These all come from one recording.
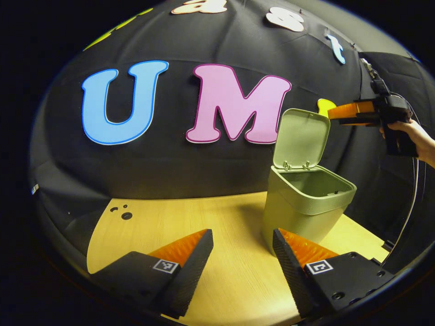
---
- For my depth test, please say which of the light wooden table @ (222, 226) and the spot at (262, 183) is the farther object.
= spot at (262, 183)
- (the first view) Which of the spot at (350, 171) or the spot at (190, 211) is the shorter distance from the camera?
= spot at (190, 211)
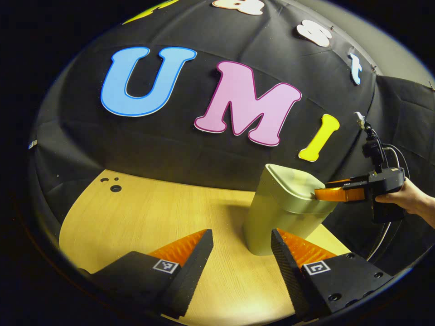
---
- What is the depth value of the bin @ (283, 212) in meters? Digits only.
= 0.253
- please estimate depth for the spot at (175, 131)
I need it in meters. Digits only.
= 0.490
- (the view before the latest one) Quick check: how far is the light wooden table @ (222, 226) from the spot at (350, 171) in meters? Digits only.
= 0.909
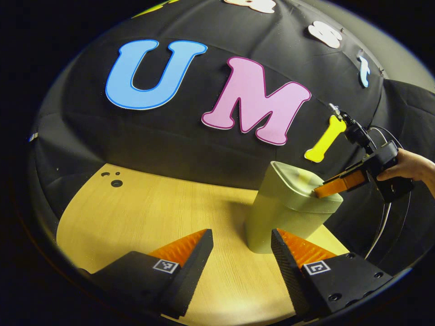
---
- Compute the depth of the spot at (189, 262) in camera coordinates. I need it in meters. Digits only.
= 0.082
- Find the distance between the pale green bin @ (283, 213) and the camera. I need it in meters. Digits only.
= 0.279
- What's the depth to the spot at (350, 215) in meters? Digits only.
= 0.657
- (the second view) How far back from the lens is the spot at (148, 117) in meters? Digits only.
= 0.442
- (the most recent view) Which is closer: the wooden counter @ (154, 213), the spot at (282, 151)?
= wooden counter @ (154, 213)
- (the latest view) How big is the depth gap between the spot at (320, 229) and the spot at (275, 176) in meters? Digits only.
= 0.150
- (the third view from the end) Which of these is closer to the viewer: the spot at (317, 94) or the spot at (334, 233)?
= spot at (334, 233)
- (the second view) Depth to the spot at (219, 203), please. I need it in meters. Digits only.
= 0.580
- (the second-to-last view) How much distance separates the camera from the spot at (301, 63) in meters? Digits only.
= 0.368
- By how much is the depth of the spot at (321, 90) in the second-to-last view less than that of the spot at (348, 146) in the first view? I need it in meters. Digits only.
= 0.190
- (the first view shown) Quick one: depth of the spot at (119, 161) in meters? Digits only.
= 0.457
